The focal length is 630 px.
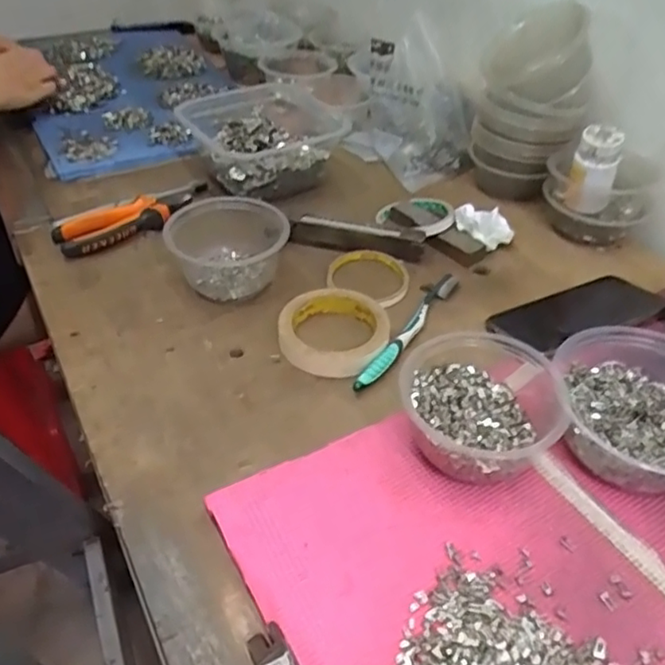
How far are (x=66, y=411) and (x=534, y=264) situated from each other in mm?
1078

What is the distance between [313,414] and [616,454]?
221 millimetres

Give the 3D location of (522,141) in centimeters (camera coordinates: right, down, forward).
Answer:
(21.8, -22.0, 72.0)

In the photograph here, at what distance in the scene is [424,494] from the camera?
44.0 centimetres

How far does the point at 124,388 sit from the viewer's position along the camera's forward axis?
524mm

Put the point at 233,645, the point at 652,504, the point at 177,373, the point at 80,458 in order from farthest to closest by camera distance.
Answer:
the point at 80,458 > the point at 177,373 > the point at 652,504 > the point at 233,645

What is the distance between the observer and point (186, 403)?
0.504m

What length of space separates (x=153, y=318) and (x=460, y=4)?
57.6 cm

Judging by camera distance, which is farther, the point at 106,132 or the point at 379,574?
the point at 106,132

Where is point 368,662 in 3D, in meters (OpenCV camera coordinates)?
(0.020, 0.186, 0.354)

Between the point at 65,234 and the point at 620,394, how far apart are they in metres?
0.558

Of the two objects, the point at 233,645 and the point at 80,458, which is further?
the point at 80,458

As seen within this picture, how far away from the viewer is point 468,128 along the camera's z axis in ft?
2.571

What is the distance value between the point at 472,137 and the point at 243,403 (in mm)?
460

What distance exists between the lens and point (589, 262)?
0.669m

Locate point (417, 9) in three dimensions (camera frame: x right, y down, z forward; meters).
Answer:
(0.104, -0.399, 0.772)

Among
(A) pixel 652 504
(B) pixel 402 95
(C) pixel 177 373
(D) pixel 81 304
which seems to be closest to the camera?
(A) pixel 652 504

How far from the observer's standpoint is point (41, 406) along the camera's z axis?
123.8cm

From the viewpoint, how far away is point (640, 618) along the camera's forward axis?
37.8cm

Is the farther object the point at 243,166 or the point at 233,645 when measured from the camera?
the point at 243,166

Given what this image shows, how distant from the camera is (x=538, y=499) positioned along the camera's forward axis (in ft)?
1.442

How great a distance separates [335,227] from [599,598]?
1.397ft

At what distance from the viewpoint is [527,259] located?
0.679m
